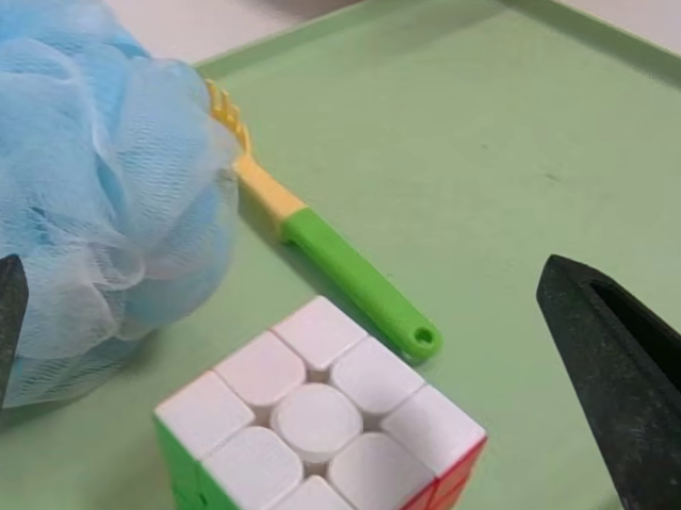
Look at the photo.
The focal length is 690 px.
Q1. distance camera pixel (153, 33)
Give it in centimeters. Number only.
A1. 38.8

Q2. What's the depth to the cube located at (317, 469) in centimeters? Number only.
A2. 15.1

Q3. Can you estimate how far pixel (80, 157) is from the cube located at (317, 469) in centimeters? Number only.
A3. 9.4

